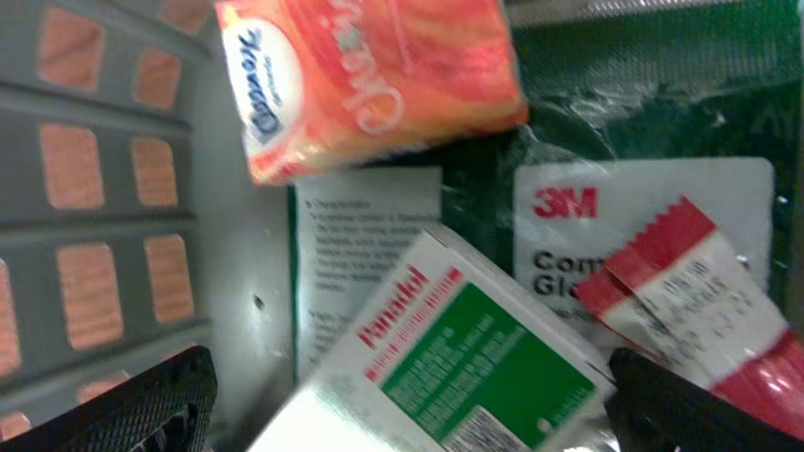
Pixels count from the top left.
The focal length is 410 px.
1. To push the orange pack closer to the red packet seen at <673, 294>, which way in the camera image should the gripper shove it, right or left?
right
2. Which direction should the orange pack be nudged, left or right, to bring it sideways toward the red packet seen at <673, 294> in the picture?
right
